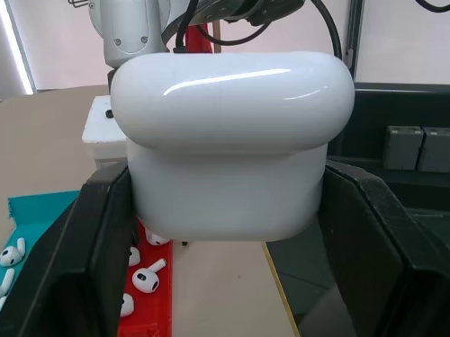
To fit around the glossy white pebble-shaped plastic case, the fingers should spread 5 cm.
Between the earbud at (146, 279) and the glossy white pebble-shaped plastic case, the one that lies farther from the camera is the earbud.
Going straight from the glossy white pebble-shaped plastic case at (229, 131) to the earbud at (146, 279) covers 19 cm.
